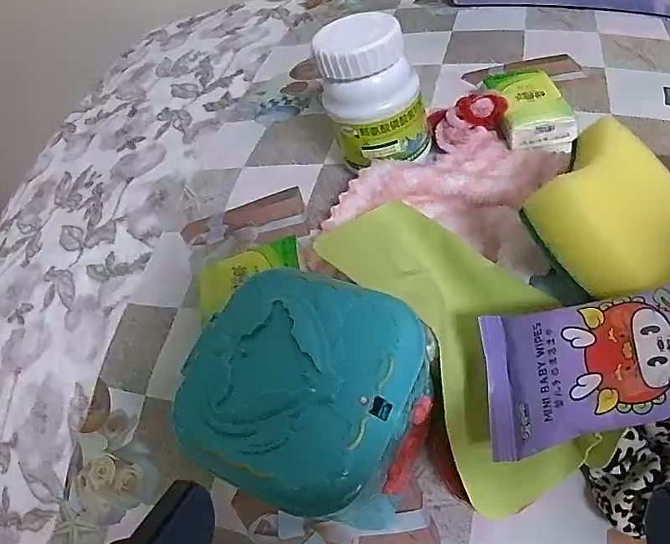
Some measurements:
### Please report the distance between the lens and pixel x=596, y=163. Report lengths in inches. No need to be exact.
8 in

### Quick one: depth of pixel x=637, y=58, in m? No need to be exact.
0.35 m

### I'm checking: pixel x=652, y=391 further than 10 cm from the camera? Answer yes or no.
yes

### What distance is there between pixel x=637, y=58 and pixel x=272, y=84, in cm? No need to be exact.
32 cm

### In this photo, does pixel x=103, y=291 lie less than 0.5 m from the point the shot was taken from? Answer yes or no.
yes

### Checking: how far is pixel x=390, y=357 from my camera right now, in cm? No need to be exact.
16 cm

